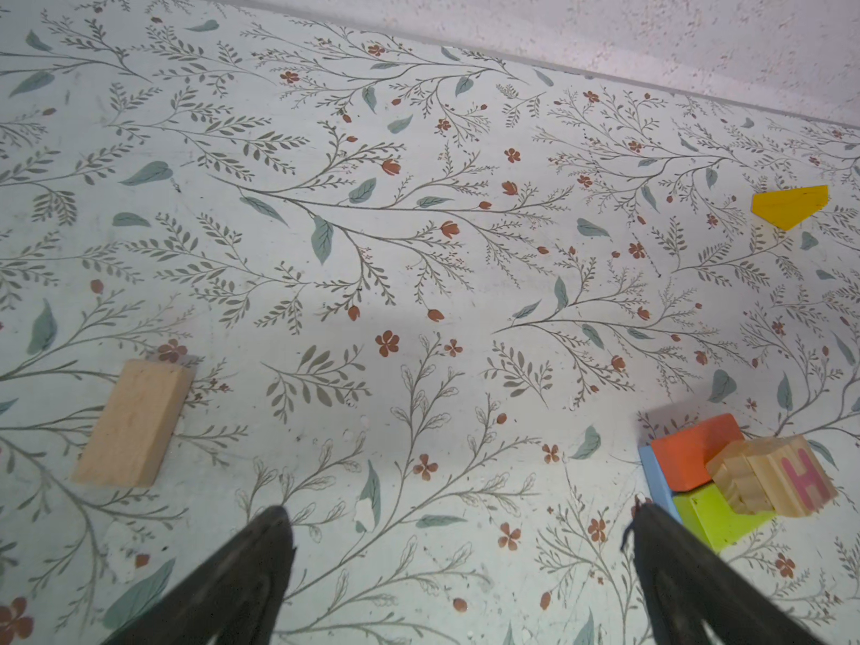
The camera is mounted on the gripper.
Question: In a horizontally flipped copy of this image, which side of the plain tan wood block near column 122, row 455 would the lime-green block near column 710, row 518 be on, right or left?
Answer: left

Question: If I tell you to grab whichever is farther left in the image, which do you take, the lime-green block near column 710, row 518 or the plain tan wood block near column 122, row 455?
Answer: the plain tan wood block

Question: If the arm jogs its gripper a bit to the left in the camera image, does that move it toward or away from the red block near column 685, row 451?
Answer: away from

